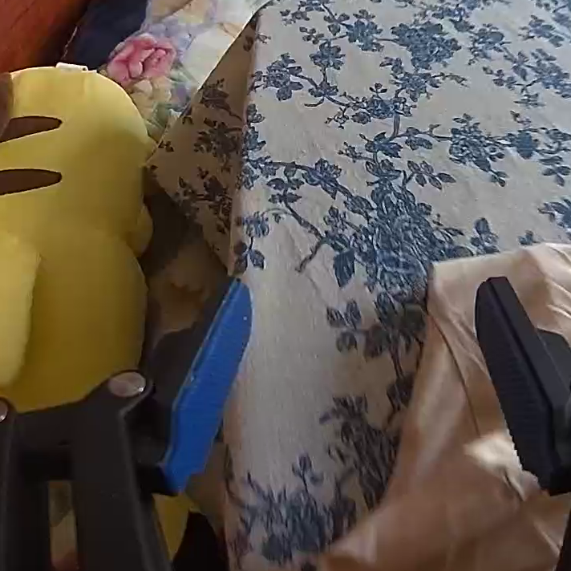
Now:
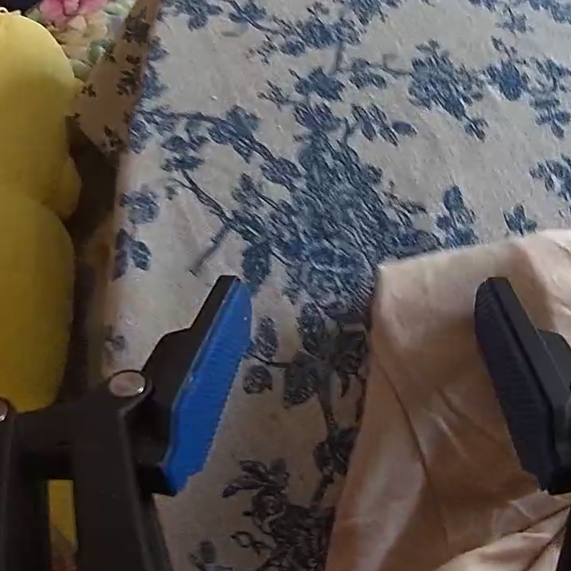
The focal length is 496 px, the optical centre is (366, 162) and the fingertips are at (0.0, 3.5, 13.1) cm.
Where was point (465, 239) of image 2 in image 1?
[491, 251]
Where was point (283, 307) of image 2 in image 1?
[364, 294]
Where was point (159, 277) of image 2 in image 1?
[273, 274]
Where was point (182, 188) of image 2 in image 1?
[285, 215]
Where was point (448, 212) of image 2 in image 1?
[479, 234]
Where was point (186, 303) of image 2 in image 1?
[294, 293]
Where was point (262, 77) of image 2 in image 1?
[339, 139]
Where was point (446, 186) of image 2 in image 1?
[477, 217]
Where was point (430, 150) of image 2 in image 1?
[465, 193]
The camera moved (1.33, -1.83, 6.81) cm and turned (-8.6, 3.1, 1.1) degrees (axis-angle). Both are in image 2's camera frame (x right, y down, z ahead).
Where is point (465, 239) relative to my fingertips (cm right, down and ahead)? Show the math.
Same point in image 1: (491, 251)
Lens distortion: small
Corrected for the turn = (491, 251) rotated by (8.6, -3.1, -1.1) degrees = (462, 173)
Shift in y = 173 - 239 = -66 px
Pixels from centre = 173 - 162 = 11 px
Depth = (focal length * move down - pixels from centre * move ahead) / shift = (496 * (-1.83) - 11 * 6.81) / (-66) = (-907.68 - 74.91) / (-66) = -982.59 / (-66) = 14.9 cm
Right of the camera ~ 3.1 cm
Down from the camera ~ 2.4 cm
Offset = (right, down, depth) - fingertips = (3.1, 2.4, 14.9) - (0.0, 3.5, 13.1) = (3.1, -1.1, 1.8) cm
Between the fingers? no
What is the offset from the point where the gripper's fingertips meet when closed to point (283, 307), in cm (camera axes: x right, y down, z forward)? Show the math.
Same point in image 1: (364, 294)
Lens distortion: small
Corrected for the turn = (364, 294) rotated by (8.6, -3.1, -1.1) degrees = (339, 217)
Shift in y = 217 - 307 = -90 px
Pixels from centre = 217 - 162 = 55 px
Depth = (focal length * move down - pixels from centre * move ahead) / shift = (496 * (-1.83) - 55 * 6.81) / (-90) = (-907.68 - 374.55) / (-90) = -1282.23 / (-90) = 14.2 cm
Right of the camera ~ -2.5 cm
Down from the camera ~ 4.3 cm
Offset = (right, down, depth) - fingertips = (-2.5, 4.3, 14.2) - (0.0, 3.5, 13.1) = (-2.5, 0.8, 1.1) cm
Between the fingers? maybe
